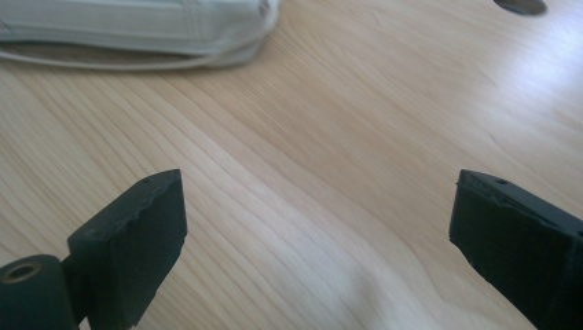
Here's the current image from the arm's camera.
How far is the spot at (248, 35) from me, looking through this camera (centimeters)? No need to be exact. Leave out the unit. 20
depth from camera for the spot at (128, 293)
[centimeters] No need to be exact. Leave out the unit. 6
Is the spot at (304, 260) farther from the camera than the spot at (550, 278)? yes
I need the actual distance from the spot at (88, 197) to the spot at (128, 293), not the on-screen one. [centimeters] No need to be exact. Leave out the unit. 11
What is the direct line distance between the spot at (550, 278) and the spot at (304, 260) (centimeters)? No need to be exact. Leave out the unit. 9
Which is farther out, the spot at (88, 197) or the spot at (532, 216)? spot at (88, 197)
